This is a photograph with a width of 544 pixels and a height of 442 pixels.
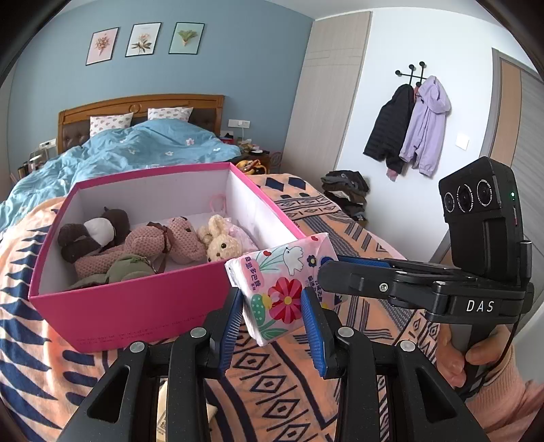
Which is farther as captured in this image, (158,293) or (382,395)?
(382,395)

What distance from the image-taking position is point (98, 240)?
8.08 inches

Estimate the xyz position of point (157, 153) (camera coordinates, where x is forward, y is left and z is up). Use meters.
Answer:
(1.158, 0.775, 0.579)

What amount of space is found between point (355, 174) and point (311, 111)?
0.979 metres

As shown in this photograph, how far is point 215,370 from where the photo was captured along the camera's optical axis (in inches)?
2.49

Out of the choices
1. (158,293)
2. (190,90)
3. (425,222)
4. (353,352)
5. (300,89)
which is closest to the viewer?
(353,352)

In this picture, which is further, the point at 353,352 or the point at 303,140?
the point at 303,140

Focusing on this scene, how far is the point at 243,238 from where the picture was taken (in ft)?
1.014

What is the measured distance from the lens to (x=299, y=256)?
0.129m

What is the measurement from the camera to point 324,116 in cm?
176.3

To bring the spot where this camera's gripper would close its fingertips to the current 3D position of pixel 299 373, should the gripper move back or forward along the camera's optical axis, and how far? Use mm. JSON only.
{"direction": "forward", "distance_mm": 69}

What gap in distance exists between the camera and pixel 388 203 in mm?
1416

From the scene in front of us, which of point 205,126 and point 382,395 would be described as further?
point 205,126

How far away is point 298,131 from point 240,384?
2392mm

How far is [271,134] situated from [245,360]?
2.424 metres

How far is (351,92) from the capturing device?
1427 mm

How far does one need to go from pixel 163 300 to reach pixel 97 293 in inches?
2.37

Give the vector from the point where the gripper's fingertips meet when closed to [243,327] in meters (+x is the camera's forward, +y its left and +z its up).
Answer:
(0.104, 0.035, -0.070)

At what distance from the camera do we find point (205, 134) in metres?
1.494

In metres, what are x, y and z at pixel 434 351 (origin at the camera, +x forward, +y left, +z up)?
(0.223, -0.256, -0.178)

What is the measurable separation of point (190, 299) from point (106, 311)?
81 millimetres

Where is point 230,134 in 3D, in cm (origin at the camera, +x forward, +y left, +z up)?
(200.7, 46.1, 112.7)

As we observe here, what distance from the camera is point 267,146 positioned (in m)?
2.286

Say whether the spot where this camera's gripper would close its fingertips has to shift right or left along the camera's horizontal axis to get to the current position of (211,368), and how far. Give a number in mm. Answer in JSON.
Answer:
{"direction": "left", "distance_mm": 22}

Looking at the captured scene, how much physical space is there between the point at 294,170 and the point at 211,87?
4.278 feet

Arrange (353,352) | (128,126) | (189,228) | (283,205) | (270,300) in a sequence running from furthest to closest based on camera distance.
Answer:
(128,126) → (283,205) → (189,228) → (270,300) → (353,352)

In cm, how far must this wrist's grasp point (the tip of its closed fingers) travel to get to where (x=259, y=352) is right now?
12.5
